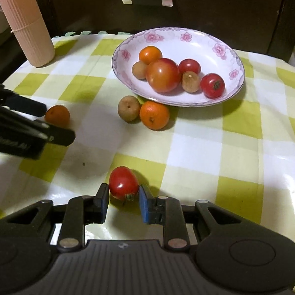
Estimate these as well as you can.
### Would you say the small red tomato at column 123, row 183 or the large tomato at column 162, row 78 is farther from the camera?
large tomato

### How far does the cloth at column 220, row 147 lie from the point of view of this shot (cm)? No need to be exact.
19

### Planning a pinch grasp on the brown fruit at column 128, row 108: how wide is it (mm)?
25

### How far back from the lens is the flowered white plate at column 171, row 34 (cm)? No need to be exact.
27

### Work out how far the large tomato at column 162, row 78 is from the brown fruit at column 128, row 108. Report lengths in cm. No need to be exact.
5

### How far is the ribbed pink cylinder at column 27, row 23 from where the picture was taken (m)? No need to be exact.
0.23

